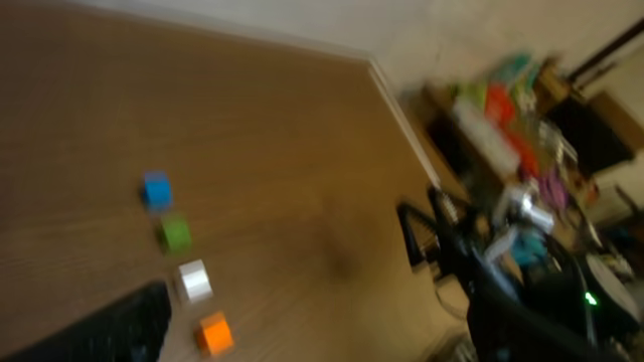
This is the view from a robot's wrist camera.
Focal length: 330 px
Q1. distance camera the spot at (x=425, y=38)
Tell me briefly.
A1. I'd say 105.9 cm.

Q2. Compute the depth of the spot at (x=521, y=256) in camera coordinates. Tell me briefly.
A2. Estimated at 36.9 cm.

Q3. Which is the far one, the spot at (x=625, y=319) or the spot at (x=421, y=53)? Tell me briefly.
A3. I'd go with the spot at (x=421, y=53).

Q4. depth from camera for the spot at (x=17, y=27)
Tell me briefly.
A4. Estimated at 46.4 cm.

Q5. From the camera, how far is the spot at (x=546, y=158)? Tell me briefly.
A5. 165.7 cm.

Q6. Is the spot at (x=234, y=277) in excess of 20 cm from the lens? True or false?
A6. True

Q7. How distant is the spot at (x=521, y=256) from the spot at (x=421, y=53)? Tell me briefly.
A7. It's about 93.3 cm.

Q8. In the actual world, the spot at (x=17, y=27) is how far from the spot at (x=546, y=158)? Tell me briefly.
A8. I get 200.9 cm.

